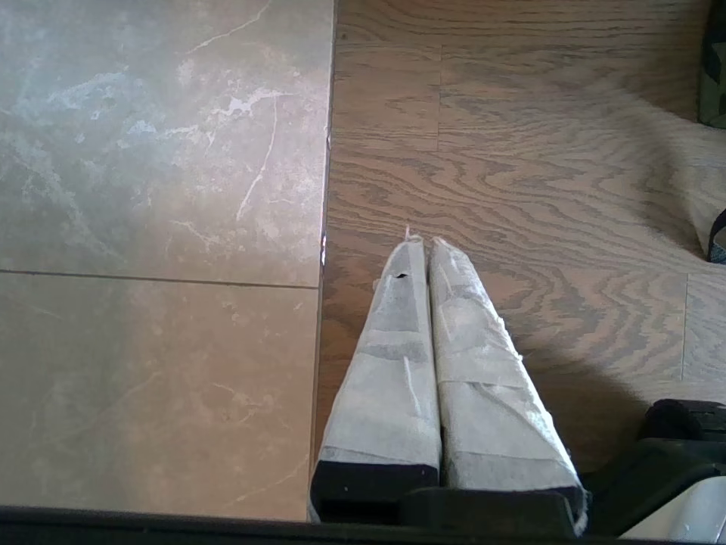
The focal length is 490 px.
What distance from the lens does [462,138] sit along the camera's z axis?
1.901ft

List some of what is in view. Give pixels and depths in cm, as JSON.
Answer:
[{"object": "grey tiles", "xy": [107, 228], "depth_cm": 59.2}]

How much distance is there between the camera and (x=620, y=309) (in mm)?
569

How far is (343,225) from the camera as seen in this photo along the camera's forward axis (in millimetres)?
583

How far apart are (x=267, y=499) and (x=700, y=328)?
55.5 centimetres

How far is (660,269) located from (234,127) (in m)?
0.537

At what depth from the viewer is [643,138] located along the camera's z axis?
22.43 inches

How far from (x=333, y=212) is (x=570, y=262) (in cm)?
28.8

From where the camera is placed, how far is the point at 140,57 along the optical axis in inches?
23.48

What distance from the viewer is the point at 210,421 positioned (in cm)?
57.9

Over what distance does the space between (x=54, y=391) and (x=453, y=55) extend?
2.054 feet

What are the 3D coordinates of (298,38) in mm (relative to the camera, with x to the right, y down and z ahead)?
(-77, -279, 589)

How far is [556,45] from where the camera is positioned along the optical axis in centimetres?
57.6

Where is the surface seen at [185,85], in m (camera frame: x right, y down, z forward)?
(-0.212, -0.224, 0.593)

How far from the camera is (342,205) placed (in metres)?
0.584
